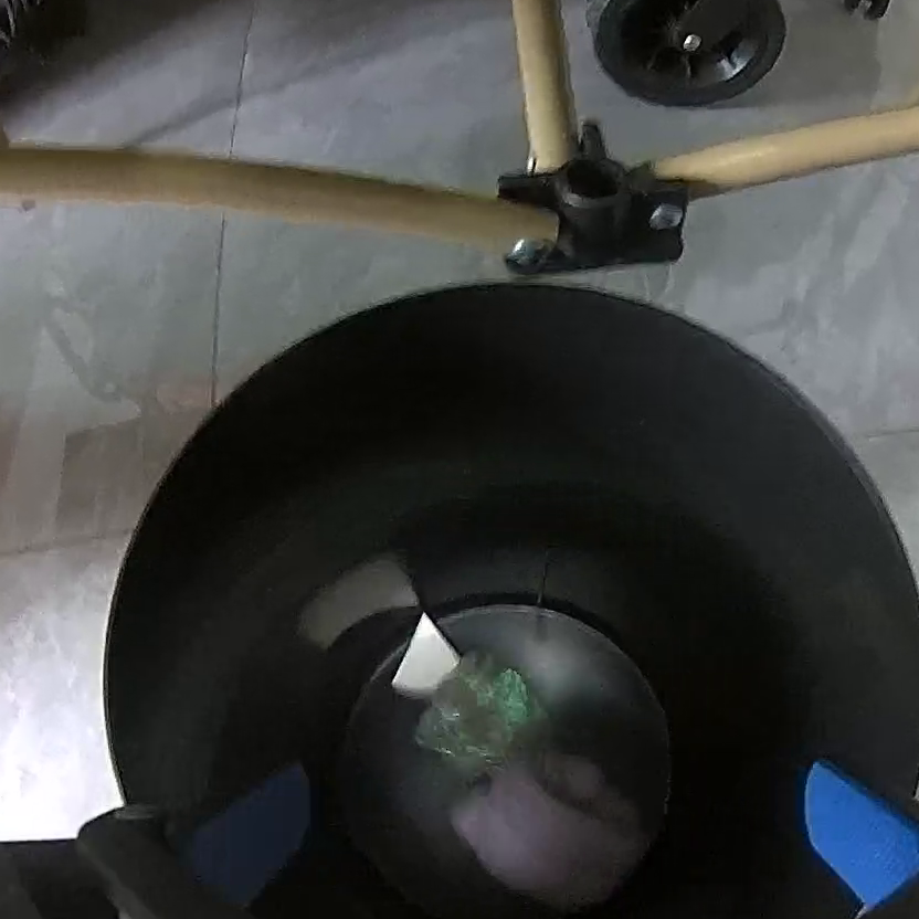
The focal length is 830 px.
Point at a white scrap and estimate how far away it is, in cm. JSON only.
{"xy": [425, 659], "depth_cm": 45.3}
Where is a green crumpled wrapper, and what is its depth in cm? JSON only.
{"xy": [481, 715], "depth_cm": 41.9}
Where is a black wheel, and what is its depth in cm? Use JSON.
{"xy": [683, 8], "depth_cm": 57.7}
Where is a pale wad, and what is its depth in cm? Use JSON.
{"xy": [556, 836], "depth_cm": 43.5}
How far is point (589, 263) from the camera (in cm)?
20.7
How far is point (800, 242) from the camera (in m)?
0.615
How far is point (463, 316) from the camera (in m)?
0.242
